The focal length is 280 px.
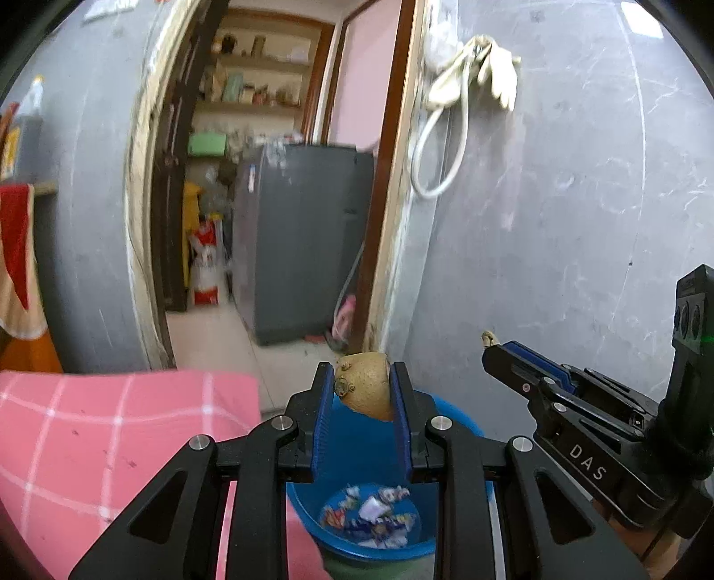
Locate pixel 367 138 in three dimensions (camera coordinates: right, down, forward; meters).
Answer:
(0.045, -0.775, 1.142)

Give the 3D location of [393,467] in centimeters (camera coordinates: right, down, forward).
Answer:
(6.7, 32.2, 45.5)

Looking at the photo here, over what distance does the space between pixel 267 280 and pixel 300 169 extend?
1.460 feet

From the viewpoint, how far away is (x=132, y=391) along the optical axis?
208 mm

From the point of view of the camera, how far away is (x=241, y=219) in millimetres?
1109

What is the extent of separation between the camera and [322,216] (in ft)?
3.46

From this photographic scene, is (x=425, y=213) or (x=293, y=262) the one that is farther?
(x=293, y=262)

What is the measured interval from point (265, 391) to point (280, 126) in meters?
1.70

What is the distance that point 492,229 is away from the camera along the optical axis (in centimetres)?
63.8

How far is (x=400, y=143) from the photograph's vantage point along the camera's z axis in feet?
2.33

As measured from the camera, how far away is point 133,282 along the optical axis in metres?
0.48

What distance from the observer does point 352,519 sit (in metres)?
0.40

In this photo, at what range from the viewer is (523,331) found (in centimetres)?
58.3

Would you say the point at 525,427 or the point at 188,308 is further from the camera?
the point at 188,308

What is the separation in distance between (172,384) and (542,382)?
12.52 inches

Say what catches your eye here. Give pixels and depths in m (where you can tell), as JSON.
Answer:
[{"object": "blue bucket", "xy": [357, 446], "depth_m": 0.429}, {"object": "grey wall", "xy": [558, 223], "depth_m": 0.476}, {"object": "pink checked cloth", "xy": [89, 424]}, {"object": "grey cabinet", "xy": [304, 241], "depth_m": 1.055}]

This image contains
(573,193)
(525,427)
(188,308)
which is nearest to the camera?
(573,193)

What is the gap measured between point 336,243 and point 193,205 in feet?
2.77
